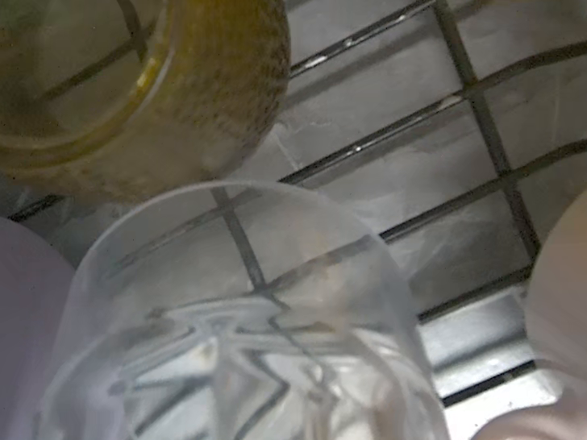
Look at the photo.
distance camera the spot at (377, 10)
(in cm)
17
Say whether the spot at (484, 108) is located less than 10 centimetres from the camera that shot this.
No.
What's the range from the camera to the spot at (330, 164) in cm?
17
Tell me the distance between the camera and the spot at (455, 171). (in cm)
17
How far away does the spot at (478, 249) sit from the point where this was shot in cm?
18
